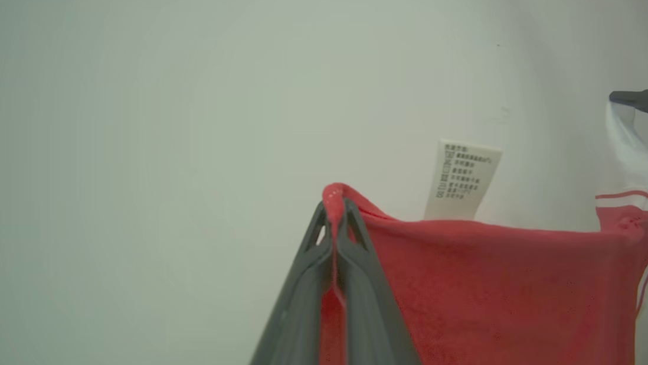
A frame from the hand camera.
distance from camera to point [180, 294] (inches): 10.8
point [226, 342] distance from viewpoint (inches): 10.4
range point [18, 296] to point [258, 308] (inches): 9.3
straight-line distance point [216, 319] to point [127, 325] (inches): 3.0
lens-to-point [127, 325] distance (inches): 9.7
